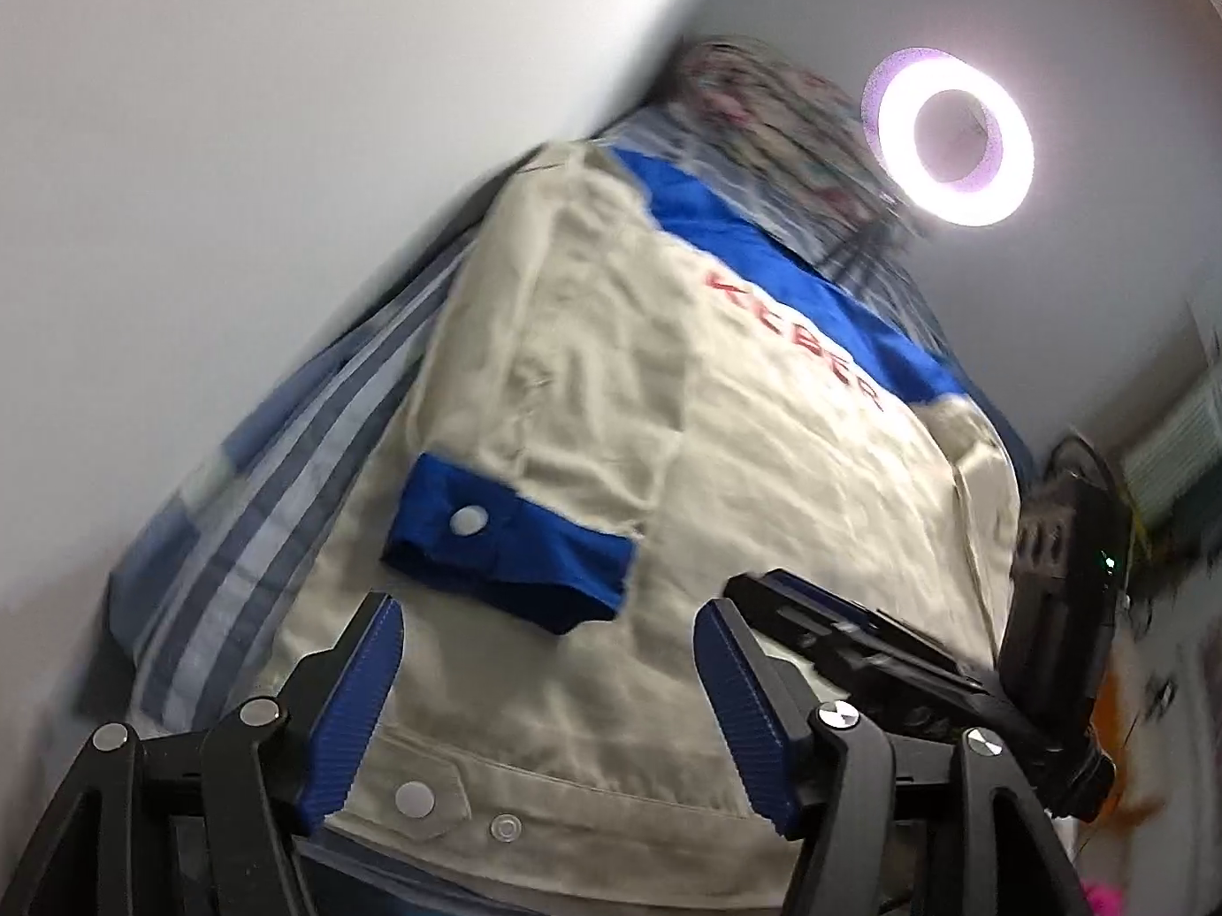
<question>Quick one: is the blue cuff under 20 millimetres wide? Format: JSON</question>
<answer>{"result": false}</answer>
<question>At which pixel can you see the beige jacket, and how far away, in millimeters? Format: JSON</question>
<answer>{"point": [717, 483], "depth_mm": 324}</answer>
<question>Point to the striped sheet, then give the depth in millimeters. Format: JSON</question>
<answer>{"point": [260, 544], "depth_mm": 190}</answer>
